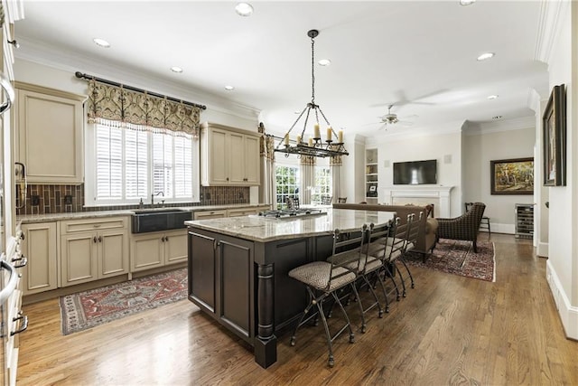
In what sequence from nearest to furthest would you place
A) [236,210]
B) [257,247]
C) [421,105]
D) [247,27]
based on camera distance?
[257,247] < [247,27] < [236,210] < [421,105]

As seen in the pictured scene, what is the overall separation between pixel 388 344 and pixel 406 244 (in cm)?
125

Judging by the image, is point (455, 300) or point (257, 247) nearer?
point (257, 247)

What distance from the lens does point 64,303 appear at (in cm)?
279

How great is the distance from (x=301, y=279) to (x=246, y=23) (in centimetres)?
256

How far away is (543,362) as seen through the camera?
185cm

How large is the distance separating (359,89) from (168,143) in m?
3.37

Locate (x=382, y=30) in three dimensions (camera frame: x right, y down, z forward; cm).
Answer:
(101, -176, 288)

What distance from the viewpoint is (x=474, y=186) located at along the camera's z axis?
7.32 meters

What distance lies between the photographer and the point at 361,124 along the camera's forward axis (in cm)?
712

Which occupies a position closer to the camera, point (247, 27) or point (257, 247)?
point (257, 247)

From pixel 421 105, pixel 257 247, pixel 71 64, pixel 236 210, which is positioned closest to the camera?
pixel 257 247

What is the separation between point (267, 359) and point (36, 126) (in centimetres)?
337

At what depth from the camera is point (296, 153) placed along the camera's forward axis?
312 centimetres

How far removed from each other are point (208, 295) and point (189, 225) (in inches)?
26.1

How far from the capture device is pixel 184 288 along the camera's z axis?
3.21 m

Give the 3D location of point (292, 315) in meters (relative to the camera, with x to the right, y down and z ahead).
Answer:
(0.03, 0.98, 2.15)

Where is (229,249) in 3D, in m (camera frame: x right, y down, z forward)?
(-0.47, 0.45, 2.10)

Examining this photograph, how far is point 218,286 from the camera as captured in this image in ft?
7.34

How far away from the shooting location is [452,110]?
5.88 metres

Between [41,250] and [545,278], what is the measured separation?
19.5ft

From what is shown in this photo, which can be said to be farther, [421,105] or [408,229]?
[421,105]

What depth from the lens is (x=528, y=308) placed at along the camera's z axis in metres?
2.63
